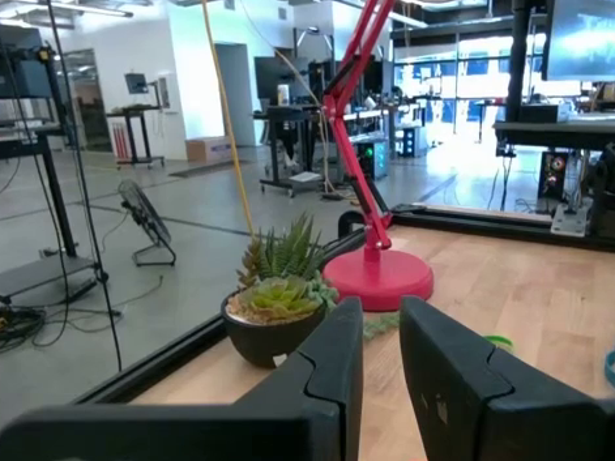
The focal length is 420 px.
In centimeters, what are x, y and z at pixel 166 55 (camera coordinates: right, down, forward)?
(-160.8, -200.8, 499.1)

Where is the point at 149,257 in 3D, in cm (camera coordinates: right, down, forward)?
(-99.1, 17.5, 274.6)

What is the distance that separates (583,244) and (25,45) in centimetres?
237.7

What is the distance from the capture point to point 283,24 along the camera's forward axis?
16.636 ft

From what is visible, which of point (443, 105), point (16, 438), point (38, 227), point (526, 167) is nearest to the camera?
point (16, 438)

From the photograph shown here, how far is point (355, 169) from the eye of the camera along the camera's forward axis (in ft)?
1.825

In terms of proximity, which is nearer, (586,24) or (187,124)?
(586,24)

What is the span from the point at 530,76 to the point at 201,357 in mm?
1235

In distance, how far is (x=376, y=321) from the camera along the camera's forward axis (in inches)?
18.37

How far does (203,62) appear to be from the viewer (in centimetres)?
515.2

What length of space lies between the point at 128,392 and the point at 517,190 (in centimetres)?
354.9

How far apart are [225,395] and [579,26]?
1.235 metres

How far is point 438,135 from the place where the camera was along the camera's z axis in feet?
14.693

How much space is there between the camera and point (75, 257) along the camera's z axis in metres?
2.491

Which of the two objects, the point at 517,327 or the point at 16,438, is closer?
the point at 16,438

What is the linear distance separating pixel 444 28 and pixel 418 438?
15.371 ft

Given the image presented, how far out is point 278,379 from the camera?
0.065 metres

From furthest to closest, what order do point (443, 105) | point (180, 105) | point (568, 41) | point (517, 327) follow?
point (180, 105), point (443, 105), point (568, 41), point (517, 327)

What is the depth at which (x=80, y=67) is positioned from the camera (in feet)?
17.137

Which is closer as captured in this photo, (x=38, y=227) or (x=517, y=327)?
(x=517, y=327)

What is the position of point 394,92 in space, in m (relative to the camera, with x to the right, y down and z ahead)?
(0.930, -1.461, 4.423)

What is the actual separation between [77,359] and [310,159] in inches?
115.80

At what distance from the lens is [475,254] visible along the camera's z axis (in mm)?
643
